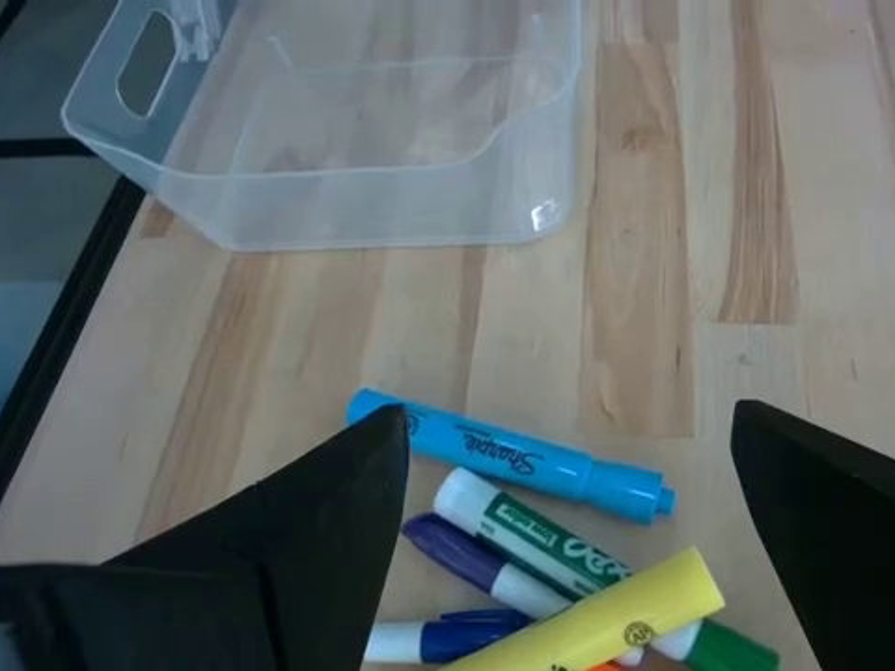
> is the robot's hand on the left or right of the lavender Sharpie marker near (442, 541) in this shot?
Right.
> Which side of the jaws is the blue marker near (521, 459) on in the picture, left or right?
Left.
